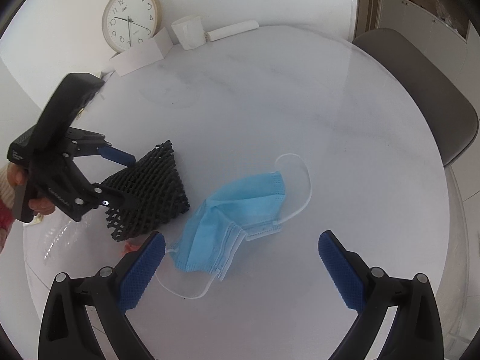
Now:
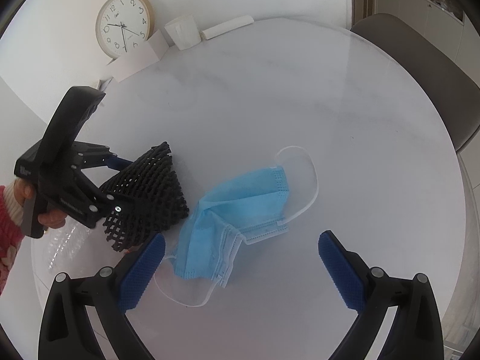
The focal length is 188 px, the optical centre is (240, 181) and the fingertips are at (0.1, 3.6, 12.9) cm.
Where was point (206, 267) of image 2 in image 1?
[206, 260]
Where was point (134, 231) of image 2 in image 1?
[135, 220]
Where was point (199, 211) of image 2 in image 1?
[206, 209]
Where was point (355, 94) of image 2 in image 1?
[351, 107]
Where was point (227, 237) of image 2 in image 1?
[231, 233]
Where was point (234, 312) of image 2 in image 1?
[230, 304]
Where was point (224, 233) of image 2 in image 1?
[229, 229]
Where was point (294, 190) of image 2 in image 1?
[290, 194]
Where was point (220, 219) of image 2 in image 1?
[224, 216]
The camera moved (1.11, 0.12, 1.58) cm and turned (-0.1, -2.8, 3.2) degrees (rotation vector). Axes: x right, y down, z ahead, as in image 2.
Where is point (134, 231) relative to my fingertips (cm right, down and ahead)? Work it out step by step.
Same point in image 1: (135, 220)
Lens distortion: too large to triangulate
Depth ~ 17.9 cm
Right of the camera ~ -11.8 cm
Down from the camera ~ 5.6 cm
Offset = (right, down, depth) - fingertips = (-11.8, 5.6, 17.9) - (0.1, 3.6, 12.9) = (-11.9, 2.0, 5.0) cm
Between the fingers? no
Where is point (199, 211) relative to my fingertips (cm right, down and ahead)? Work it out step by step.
Same point in image 1: (206, 209)
Lens distortion: too large to triangulate
Depth ~ 13.4 cm
Right of the camera ~ -3.0 cm
Down from the camera ~ 2.3 cm
Offset = (right, down, depth) - fingertips = (-3.0, 2.3, 13.4) - (0.1, 3.6, 12.9) = (-3.1, -1.3, 0.5) cm
Between the fingers? maybe
